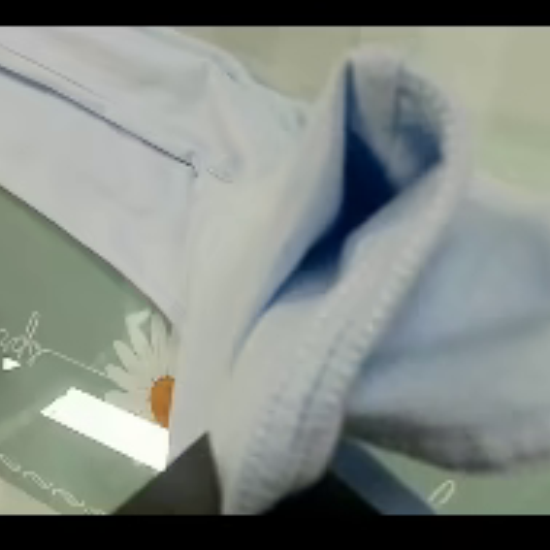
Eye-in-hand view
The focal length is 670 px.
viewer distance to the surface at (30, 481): 52.8 cm
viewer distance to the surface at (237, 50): 38.1 cm
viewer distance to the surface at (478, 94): 32.4 cm
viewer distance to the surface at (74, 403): 48.9 cm
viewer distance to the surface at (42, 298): 48.6 cm
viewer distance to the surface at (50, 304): 48.3 cm
